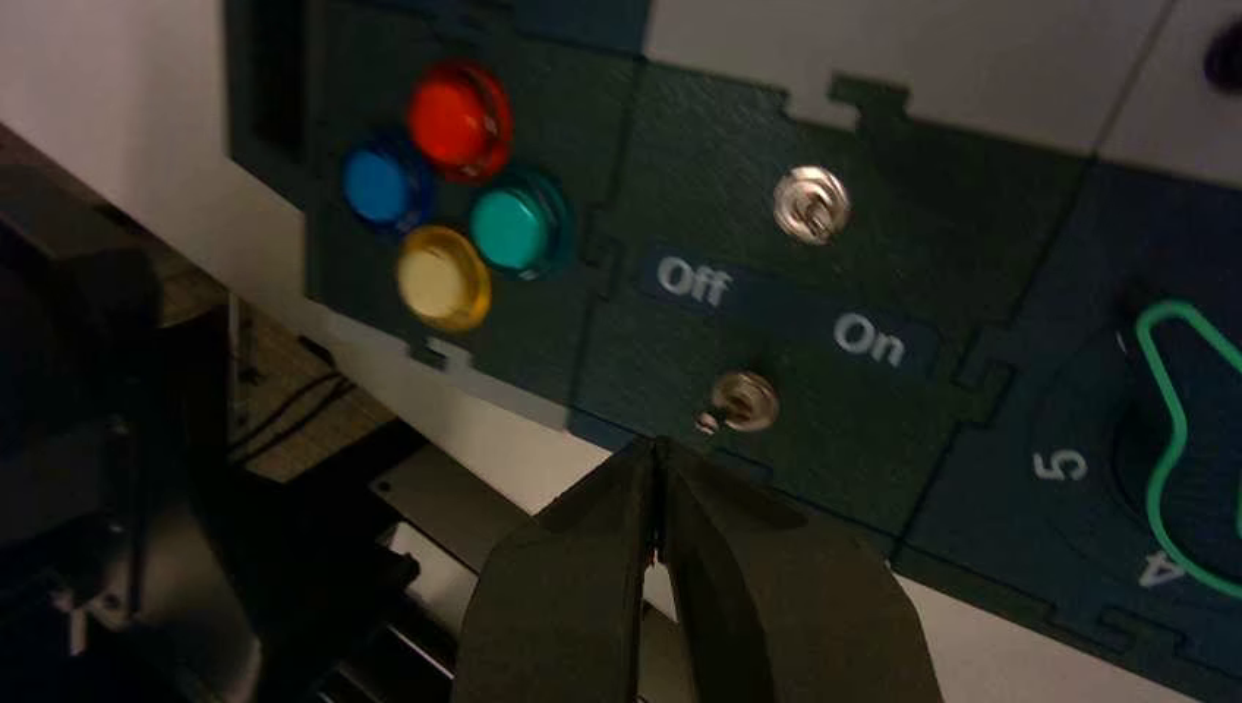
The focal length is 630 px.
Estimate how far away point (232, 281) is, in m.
0.36
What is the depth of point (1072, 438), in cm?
14.1
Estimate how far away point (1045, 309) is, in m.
0.14
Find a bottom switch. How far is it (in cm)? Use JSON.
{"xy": [744, 399], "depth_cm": 16.8}
